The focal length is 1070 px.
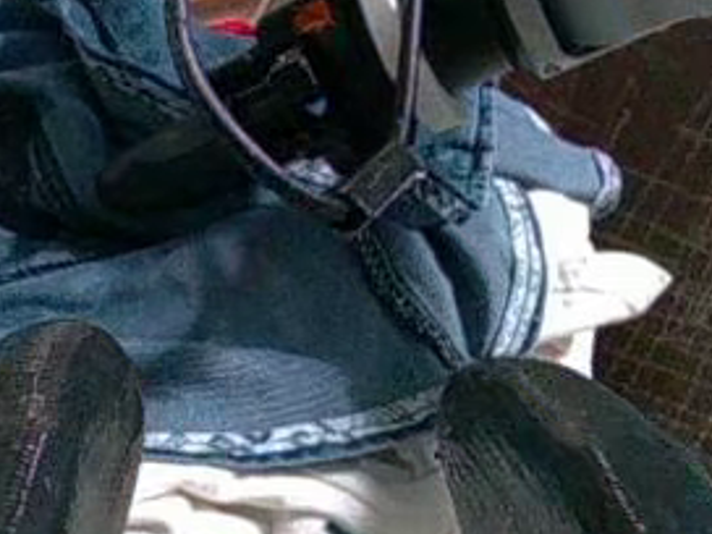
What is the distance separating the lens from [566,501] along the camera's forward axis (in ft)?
0.249

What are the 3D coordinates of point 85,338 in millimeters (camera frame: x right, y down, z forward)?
(-24, 6, 90)

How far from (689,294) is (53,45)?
0.326m

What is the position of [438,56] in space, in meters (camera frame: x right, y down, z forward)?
(0.022, -0.059, 0.310)

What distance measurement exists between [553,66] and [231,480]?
14.7 cm

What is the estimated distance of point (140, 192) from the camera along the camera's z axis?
1.135 ft

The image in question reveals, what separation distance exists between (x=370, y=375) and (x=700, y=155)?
264 millimetres

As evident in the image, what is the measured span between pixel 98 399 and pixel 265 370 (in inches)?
9.00

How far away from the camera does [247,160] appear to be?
29.6 cm

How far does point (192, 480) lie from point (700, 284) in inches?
13.22

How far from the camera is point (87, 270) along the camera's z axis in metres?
0.327

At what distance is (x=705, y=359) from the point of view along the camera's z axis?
552mm

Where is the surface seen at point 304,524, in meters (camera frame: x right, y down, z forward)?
(-0.014, 0.068, 0.281)

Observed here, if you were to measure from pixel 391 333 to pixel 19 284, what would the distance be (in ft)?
0.378

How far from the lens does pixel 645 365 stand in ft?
1.858

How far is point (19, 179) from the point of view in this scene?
36.0 centimetres

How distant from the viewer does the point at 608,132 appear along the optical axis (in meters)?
0.538

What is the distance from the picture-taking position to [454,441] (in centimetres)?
10.3
